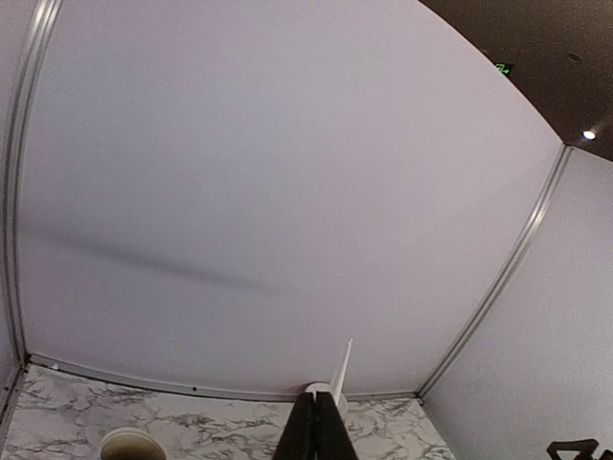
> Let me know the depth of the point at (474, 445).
768 millimetres.
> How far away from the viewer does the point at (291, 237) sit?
607 millimetres.
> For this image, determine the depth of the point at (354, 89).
520 millimetres.
